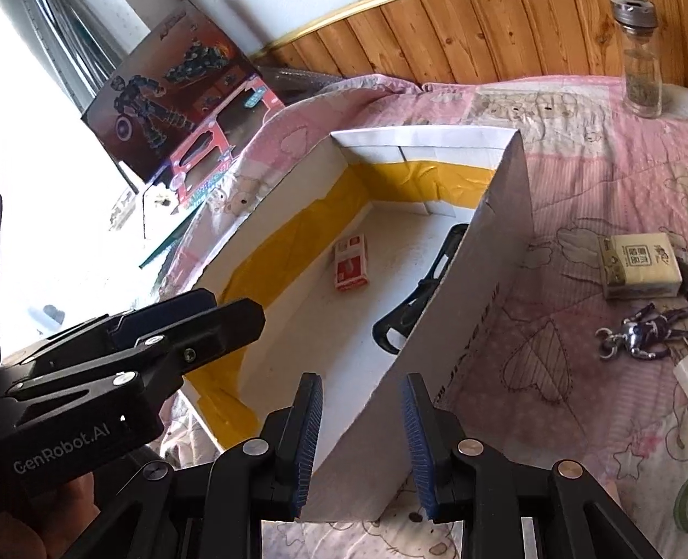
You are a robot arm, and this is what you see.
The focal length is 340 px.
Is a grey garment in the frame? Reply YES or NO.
NO

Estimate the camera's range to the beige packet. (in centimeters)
around 20.0 centimetres

